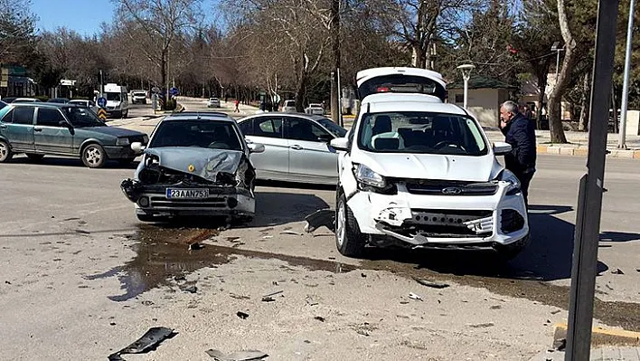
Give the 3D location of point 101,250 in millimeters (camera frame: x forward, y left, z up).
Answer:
(8195, 2630, -839)

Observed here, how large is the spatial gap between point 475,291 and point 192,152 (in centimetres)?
485

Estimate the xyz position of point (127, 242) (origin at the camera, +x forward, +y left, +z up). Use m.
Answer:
(8.67, 2.46, -0.78)

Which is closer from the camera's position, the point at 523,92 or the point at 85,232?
the point at 85,232

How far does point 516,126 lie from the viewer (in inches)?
368

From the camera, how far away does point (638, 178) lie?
17172 millimetres

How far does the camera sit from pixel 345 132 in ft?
47.8

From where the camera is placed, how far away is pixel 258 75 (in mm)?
56719

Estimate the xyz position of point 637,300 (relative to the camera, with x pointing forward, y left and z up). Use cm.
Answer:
(650, -304, -115)

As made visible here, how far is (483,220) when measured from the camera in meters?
6.93

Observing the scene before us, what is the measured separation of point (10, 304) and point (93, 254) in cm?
203

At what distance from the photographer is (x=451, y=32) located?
110ft

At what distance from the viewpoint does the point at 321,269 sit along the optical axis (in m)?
7.44

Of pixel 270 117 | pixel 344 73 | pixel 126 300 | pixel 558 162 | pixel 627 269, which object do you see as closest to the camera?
pixel 126 300

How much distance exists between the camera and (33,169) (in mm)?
16547

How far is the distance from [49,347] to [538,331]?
3.78m

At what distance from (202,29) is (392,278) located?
6596 centimetres

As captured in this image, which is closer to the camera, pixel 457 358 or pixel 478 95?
pixel 457 358

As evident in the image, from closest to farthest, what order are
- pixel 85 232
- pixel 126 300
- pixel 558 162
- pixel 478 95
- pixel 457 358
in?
1. pixel 457 358
2. pixel 126 300
3. pixel 85 232
4. pixel 558 162
5. pixel 478 95

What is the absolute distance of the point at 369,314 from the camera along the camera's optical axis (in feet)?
19.2

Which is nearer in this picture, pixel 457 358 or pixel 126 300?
pixel 457 358

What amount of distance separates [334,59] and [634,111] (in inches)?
840

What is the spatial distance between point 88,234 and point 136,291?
3.00 m
